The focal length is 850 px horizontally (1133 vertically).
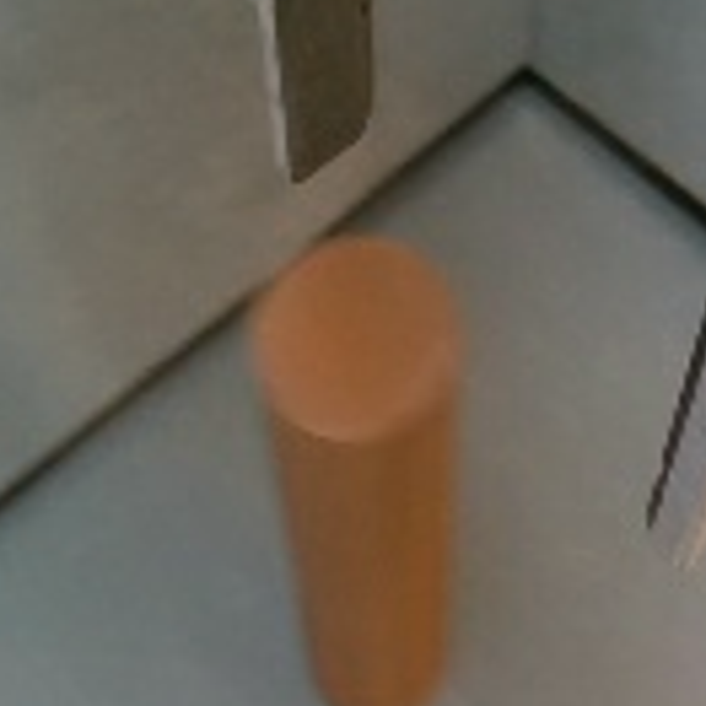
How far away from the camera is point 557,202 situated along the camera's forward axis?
33.6 centimetres

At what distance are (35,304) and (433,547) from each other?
0.152m

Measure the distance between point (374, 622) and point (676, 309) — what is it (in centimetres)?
16.8

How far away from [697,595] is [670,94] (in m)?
0.157

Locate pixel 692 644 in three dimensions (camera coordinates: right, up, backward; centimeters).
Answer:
(10.0, -6.4, -23.6)

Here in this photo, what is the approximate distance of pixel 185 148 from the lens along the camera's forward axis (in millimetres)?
298

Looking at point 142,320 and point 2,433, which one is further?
point 142,320

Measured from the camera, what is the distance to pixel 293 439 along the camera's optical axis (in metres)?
0.161

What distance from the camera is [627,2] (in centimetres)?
33.6

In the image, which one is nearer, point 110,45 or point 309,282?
point 309,282

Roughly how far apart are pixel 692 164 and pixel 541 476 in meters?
0.124

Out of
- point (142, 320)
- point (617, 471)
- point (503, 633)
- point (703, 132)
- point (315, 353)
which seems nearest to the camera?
point (315, 353)

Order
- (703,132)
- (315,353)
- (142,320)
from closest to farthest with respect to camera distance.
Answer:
1. (315,353)
2. (142,320)
3. (703,132)

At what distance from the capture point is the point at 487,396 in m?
0.288

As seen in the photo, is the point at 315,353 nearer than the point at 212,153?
Yes

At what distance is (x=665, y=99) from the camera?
33.0cm

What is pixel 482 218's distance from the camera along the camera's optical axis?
13.11 inches

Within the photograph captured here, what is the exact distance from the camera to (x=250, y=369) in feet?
0.983

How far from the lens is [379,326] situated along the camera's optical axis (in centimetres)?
16.9

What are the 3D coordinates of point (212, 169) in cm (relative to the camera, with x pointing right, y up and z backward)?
(-4.7, 4.7, -30.2)

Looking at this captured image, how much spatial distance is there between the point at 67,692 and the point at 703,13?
0.280 m

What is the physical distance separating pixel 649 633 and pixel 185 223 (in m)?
0.182

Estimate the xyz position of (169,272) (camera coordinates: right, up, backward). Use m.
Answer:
(-0.061, 0.020, -0.295)
